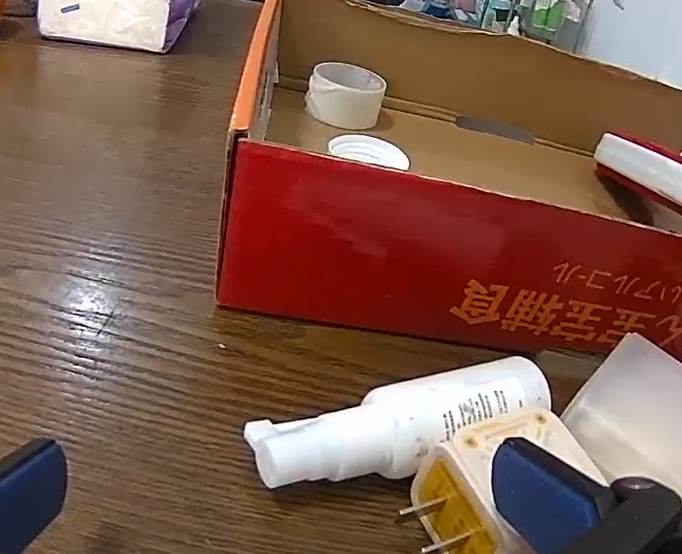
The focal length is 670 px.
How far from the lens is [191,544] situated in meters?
0.169

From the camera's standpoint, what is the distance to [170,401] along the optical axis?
8.14 inches

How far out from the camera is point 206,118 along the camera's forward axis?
368 millimetres

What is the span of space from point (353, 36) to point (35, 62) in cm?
20.9

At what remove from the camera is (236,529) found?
0.176 m

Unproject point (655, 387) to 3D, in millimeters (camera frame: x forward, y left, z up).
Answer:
(202, -105, -36)

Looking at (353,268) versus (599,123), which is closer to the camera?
(353,268)

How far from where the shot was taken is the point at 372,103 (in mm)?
386

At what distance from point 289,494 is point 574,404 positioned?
0.092m

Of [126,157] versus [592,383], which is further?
[126,157]

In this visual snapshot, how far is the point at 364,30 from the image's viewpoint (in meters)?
0.400

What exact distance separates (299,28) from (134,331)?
24.9cm

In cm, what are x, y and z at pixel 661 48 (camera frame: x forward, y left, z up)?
(146.0, -80.7, 56.1)

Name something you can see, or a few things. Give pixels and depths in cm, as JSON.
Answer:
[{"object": "plug", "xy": [473, 507], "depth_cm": 16.7}]

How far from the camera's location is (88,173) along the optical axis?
0.299m

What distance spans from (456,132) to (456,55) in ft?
0.166

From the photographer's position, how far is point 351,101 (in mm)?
380
